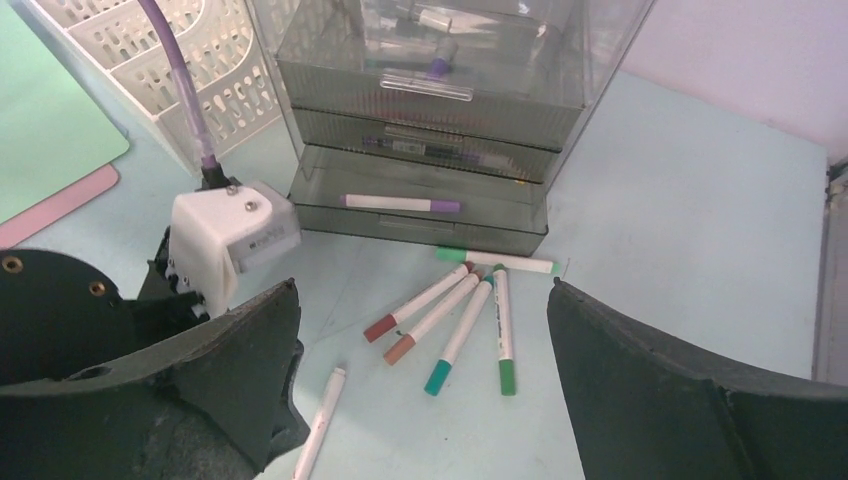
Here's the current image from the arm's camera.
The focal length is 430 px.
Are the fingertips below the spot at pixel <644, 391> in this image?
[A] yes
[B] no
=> B
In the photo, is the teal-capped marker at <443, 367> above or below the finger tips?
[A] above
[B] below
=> B
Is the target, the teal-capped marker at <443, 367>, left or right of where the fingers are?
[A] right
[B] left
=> A
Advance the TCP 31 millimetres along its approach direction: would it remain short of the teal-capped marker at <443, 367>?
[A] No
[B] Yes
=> B
